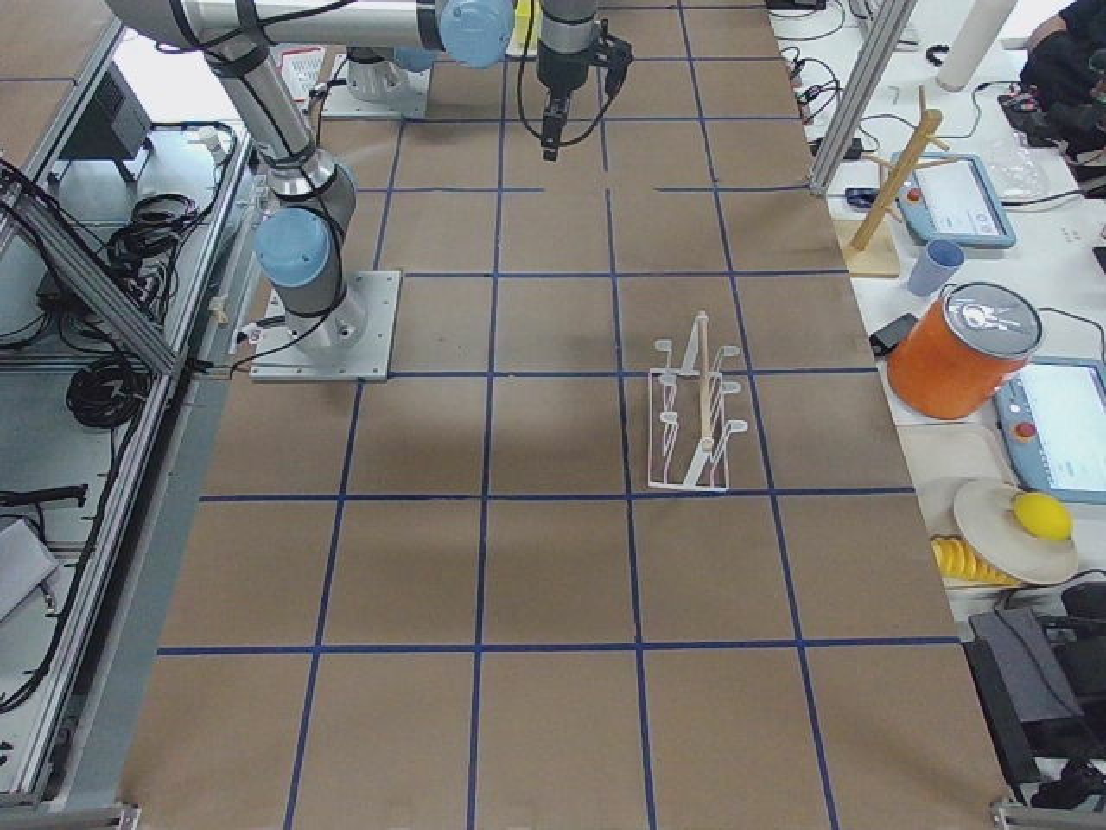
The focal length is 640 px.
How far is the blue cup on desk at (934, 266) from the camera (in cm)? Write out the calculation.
True size ≈ 12.5 cm
Endpoints: (913, 290), (955, 242)
Size in pixels = √((955 - 913)² + (290 - 242)²) = 64 px
Distance = focal length × true size / size in pixels = 640 × 12.5 / 64 = 125.0 cm
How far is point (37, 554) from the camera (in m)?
1.623
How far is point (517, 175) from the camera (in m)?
1.444
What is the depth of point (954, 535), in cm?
106.5
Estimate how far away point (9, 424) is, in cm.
186.7
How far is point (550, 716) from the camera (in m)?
0.901
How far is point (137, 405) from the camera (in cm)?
189.4
